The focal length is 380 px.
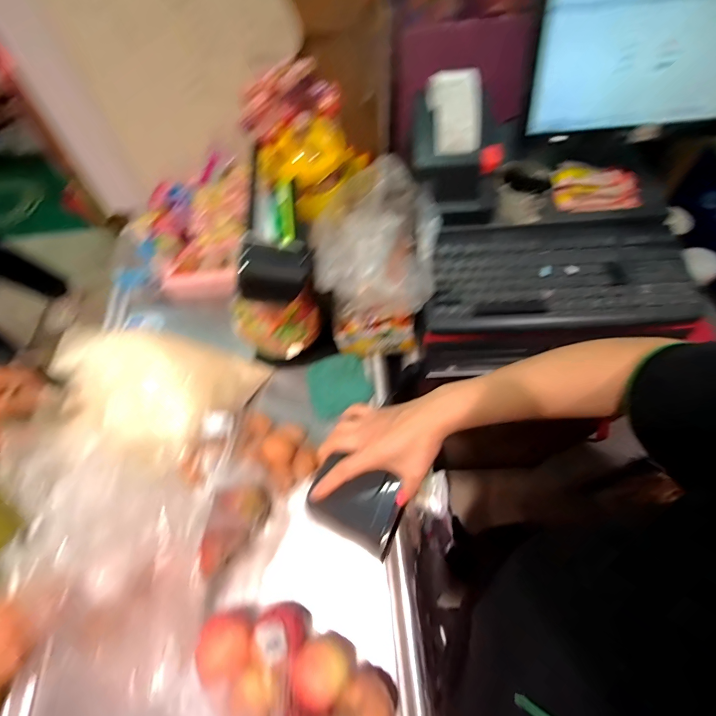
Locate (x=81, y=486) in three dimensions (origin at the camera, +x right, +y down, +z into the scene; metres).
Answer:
(-0.271, 0.126, 0.374)

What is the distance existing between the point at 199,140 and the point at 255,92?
180 millimetres

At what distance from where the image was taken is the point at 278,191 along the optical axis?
0.55 metres

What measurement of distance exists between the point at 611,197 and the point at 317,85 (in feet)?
1.56

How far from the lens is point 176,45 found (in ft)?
1.80

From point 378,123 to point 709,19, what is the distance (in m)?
0.45

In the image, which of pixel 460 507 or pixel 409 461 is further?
pixel 460 507

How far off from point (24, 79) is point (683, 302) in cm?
102.5

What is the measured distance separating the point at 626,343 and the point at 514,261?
25.0 centimetres

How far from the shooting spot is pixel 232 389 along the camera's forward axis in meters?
0.60

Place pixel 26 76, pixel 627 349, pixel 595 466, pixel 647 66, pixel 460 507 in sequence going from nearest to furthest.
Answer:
pixel 627 349
pixel 647 66
pixel 26 76
pixel 595 466
pixel 460 507

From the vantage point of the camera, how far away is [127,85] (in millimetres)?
581

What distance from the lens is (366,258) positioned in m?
0.53

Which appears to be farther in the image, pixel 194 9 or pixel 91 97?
pixel 91 97

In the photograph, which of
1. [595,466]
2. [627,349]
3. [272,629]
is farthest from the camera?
[595,466]

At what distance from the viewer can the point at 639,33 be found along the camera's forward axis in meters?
0.47

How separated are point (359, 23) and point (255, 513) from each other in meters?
0.72

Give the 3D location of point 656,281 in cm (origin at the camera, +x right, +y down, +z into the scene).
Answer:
(43.6, -11.3, 55.8)

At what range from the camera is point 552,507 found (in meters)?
1.26

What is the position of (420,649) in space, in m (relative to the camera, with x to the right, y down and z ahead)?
(0.079, 0.365, 0.478)

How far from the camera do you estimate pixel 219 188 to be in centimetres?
66.9

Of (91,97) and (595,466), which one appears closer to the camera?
(91,97)

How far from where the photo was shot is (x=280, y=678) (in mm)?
410
